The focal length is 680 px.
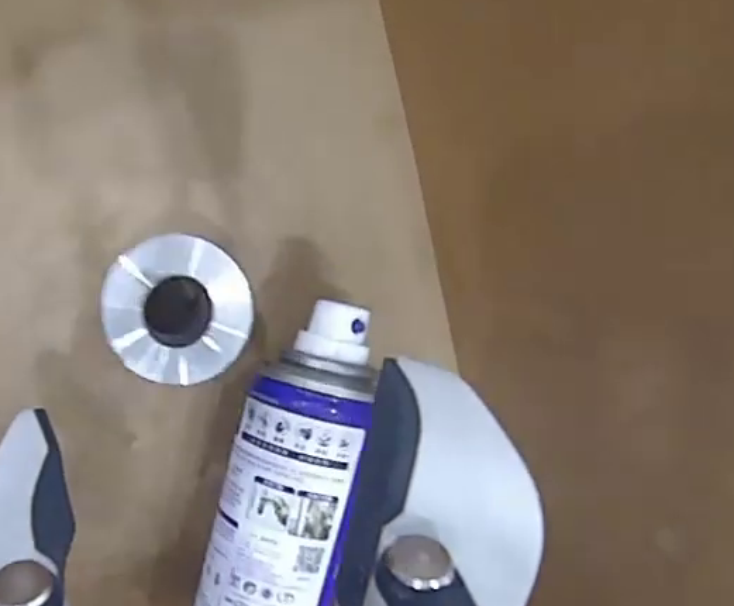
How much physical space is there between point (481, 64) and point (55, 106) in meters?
0.12

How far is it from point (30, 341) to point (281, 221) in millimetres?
90

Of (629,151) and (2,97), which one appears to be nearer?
(629,151)

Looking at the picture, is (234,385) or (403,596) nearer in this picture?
(403,596)

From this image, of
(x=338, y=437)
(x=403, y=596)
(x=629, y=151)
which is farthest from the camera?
(x=338, y=437)

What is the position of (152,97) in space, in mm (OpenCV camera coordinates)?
(-67, -63, 210)

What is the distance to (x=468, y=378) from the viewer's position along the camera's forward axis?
0.24 metres

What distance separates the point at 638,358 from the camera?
6.11 inches

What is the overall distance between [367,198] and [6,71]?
12.0cm

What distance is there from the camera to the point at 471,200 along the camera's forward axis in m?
0.21

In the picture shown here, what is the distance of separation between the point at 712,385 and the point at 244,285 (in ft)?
0.42

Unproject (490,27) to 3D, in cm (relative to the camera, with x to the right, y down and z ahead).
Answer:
(2.8, -6.4, 17.4)

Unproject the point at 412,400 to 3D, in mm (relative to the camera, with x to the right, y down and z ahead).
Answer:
(6, 16, 107)

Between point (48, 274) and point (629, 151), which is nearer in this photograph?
point (629, 151)

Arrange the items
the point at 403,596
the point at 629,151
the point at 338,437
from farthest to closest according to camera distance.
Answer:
the point at 338,437 → the point at 629,151 → the point at 403,596

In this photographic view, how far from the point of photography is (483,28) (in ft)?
0.58

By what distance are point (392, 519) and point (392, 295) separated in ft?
0.50

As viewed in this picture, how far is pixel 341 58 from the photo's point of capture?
0.23 metres

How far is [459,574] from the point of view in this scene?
8.3cm

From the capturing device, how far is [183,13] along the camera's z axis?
21.2 centimetres

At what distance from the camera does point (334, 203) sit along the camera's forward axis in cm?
23.0

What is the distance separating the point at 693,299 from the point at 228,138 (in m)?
0.14

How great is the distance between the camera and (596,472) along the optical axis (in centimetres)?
18.2
